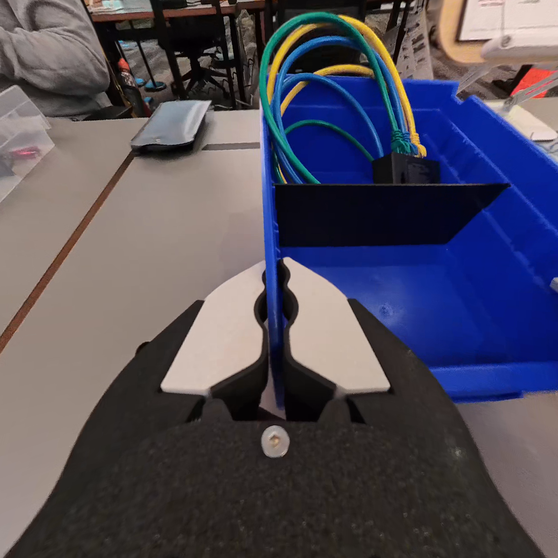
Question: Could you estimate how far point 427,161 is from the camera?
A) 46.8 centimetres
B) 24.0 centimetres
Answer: B

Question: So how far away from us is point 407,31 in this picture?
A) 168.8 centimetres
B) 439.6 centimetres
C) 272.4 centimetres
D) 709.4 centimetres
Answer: A

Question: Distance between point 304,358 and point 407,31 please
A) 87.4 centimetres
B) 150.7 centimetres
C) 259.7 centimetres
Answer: C

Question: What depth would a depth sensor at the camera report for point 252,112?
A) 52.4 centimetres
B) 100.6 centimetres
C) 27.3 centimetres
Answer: A

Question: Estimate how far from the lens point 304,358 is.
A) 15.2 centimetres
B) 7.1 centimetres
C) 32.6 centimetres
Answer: B

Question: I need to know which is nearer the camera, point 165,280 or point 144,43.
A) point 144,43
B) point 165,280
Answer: B

